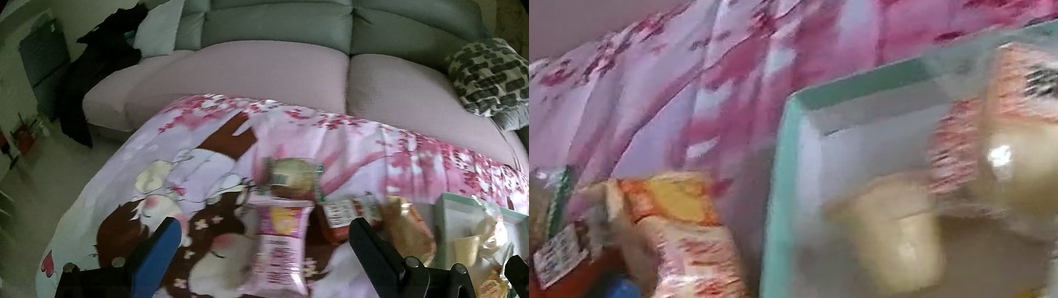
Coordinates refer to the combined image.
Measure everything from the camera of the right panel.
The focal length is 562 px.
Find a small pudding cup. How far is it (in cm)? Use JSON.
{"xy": [896, 236], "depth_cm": 18.6}
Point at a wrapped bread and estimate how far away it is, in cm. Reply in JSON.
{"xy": [1031, 135], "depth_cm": 17.3}
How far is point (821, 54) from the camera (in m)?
0.305
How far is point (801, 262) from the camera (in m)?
0.221
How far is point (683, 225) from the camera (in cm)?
22.4
